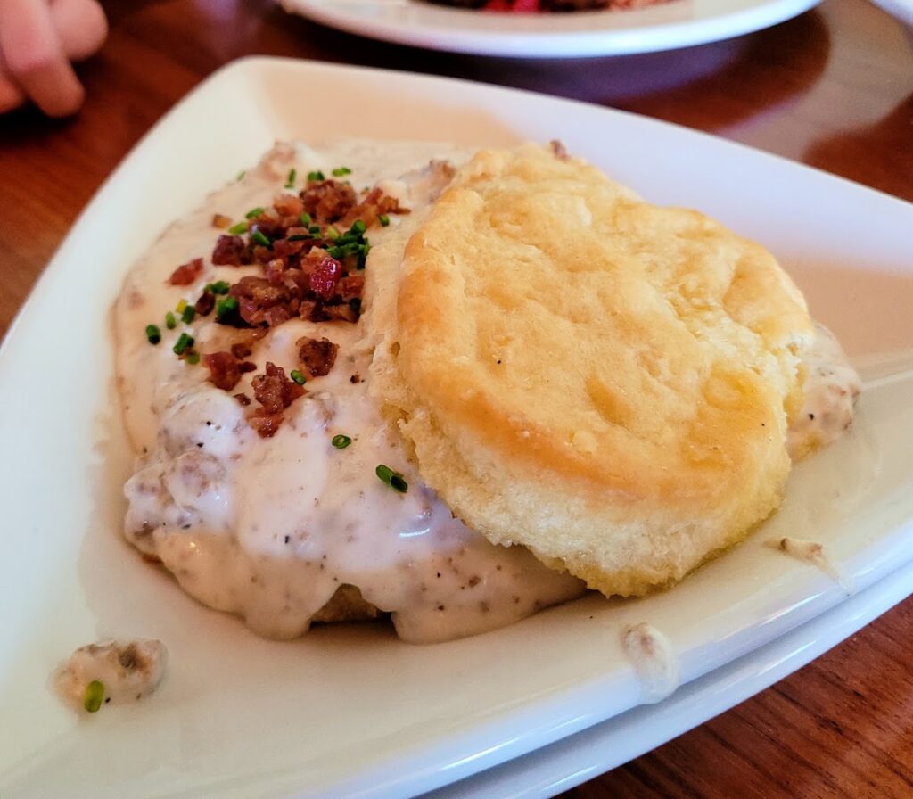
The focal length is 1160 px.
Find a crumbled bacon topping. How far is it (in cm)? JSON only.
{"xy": [289, 285], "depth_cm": 23.7}
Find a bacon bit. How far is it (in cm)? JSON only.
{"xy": [272, 399], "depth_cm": 21.6}
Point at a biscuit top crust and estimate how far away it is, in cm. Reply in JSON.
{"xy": [590, 356], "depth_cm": 19.8}
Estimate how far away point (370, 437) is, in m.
0.21
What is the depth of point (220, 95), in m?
0.31
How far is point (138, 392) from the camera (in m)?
0.24
